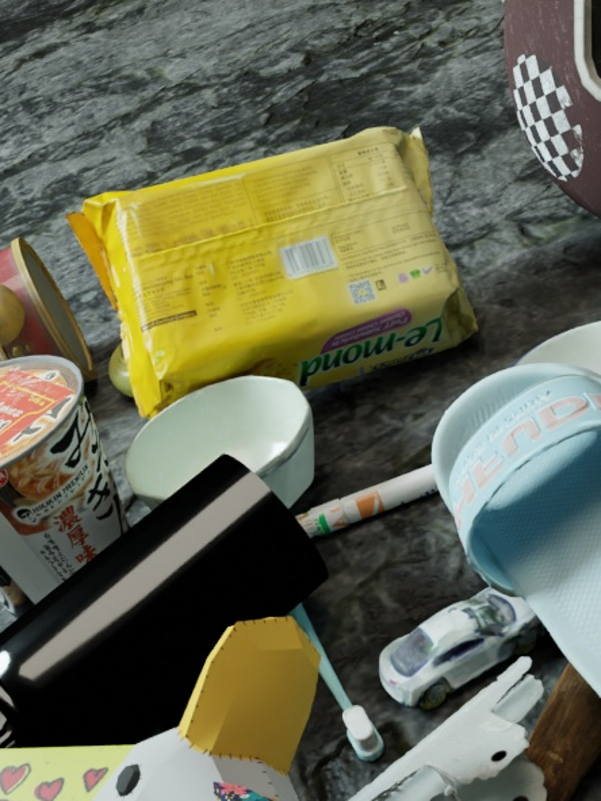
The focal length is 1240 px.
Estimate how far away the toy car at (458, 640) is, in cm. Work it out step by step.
Opposite edges: (384, 690), (527, 604)
Real span ≈ 8.1 cm
Apparent span = sqrt((527 - 384)^2 + (690 - 604)^2) = 167 px
Distance = focal length * real span / apparent span = 1240 * 8.1 / 167 = 60.1 cm
